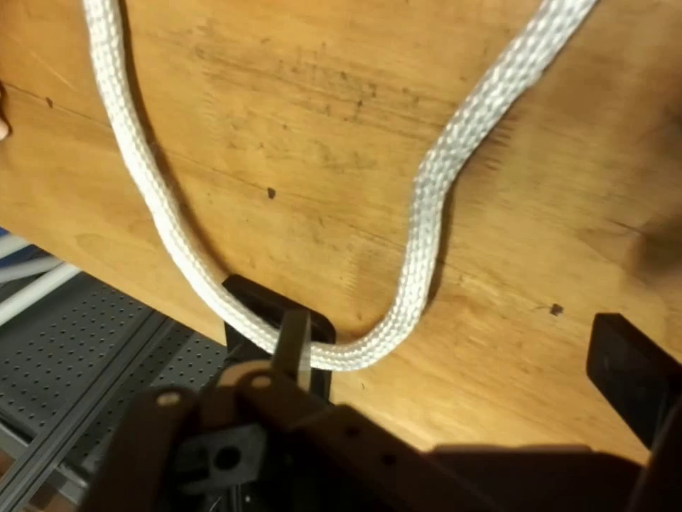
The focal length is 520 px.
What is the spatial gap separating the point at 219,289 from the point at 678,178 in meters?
0.228

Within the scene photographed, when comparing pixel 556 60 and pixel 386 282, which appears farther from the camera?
pixel 386 282

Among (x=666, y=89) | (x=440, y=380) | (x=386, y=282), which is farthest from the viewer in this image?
(x=440, y=380)

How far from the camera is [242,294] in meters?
0.305

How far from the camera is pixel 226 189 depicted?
0.888ft

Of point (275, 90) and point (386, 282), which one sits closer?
point (275, 90)

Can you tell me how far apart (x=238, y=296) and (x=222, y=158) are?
8.7 centimetres

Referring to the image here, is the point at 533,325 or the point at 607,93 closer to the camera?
the point at 607,93

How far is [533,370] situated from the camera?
23.6 cm

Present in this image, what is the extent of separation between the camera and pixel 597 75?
6.02 inches

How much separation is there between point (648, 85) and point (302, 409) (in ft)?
0.432

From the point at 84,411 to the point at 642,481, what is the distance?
36.65 inches

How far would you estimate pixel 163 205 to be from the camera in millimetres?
287

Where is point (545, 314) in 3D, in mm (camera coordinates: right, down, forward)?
(85, 24, 214)

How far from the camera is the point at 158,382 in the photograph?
1003 millimetres

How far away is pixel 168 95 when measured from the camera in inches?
9.91

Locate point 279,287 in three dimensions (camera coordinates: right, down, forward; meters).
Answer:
(-0.035, 0.018, 0.297)

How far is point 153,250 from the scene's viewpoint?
1.129 ft

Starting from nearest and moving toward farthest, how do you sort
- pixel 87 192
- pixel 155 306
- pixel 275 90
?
pixel 275 90
pixel 87 192
pixel 155 306

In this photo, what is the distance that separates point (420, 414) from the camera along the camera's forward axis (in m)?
0.300

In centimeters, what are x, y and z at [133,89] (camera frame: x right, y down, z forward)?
(-10.3, -8.3, 26.3)

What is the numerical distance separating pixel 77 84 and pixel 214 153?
92 millimetres

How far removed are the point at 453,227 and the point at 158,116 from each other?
0.521 ft
